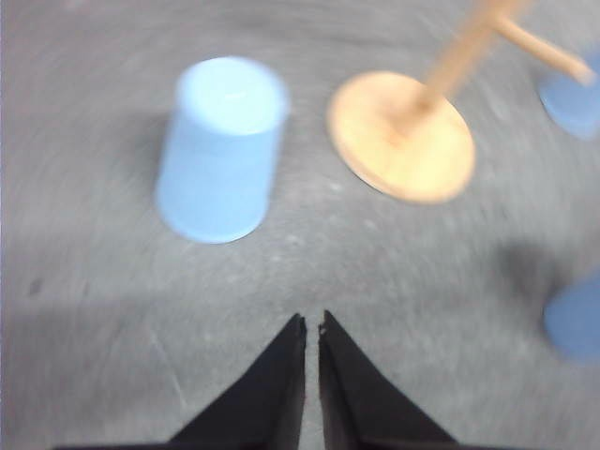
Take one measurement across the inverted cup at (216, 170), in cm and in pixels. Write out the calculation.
True size ≈ 13.2 cm
Endpoints: (202, 242), (240, 57)
Size in pixels = √((240 − 202)² + (242 − 57)²) = 189 px
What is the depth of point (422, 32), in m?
0.525
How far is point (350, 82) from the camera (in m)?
0.444
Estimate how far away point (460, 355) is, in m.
0.332
